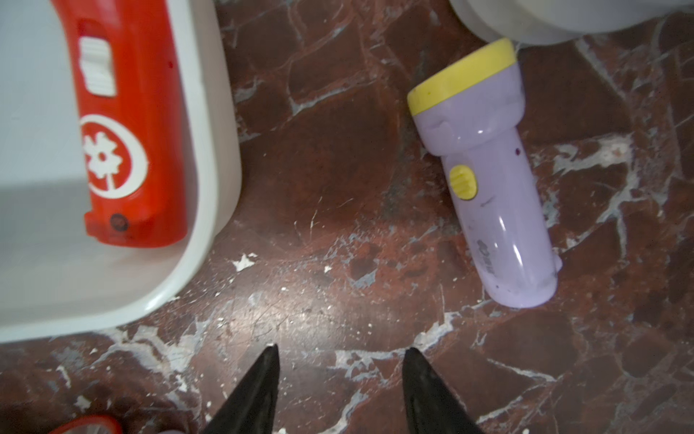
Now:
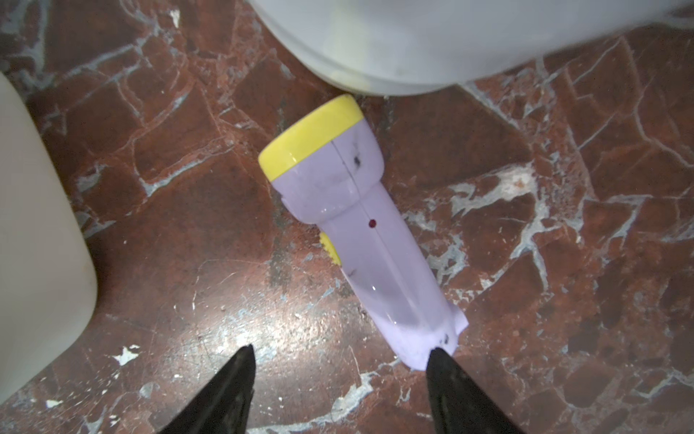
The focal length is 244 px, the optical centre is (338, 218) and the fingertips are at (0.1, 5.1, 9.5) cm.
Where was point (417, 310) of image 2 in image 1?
[526, 252]
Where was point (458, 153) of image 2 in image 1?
[569, 116]
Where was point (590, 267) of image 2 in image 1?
[666, 241]
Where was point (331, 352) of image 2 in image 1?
[422, 288]
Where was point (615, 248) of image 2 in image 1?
[691, 227]
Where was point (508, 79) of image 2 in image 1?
[624, 52]
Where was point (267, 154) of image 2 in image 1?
[425, 85]
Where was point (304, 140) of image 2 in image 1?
[466, 74]
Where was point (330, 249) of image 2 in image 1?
[470, 177]
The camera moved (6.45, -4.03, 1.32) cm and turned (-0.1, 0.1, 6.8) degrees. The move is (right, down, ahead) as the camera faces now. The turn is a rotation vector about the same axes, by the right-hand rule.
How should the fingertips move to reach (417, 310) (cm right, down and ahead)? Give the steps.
Same point in image 1: (526, 252)
Lens distortion: small
Without the rotation = (526, 252) rotated by (0.1, -0.1, -6.8) degrees = (528, 229)
Parallax in x = 528 - 417 = 111 px
Pixels from centre = 528 - 338 = 190 px
Depth = (focal length × move right - pixels from centre × move ahead) / parallax = (244 × 6.45 - 190 × 1.32) / 111 = (1573.8 - 250.8) / 111 = 1323 / 111 = 11.9 cm
Right of the camera ≈ 3.8 cm
Down from the camera ≈ 4.2 cm
Offset = (right, down, depth) - fingertips = (3.8, 4.2, 11.9) - (0.1, 5.1, 9.5) = (3.7, -0.9, 2.4) cm
Between the fingers? no
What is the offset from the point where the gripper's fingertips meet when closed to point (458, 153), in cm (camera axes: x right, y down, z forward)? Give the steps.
Same point in image 1: (569, 116)
Lens distortion: small
Without the rotation = (569, 116) rotated by (0.1, -0.1, -6.8) degrees = (555, 89)
Parallax in x = 555 - 458 = 97 px
Pixels from centre = 555 - 338 = 217 px
Depth = (focal length × move right - pixels from centre × move ahead) / parallax = (244 × 6.45 - 217 × 1.32) / 97 = (1573.8 - 286.44) / 97 = 1287.36 / 97 = 13.3 cm
Right of the camera ≈ 6.5 cm
Down from the camera ≈ -3.3 cm
Offset = (right, down, depth) - fingertips = (6.5, -3.3, 13.3) - (0.1, 5.1, 9.5) = (6.4, -8.4, 3.8) cm
Between the fingers? no
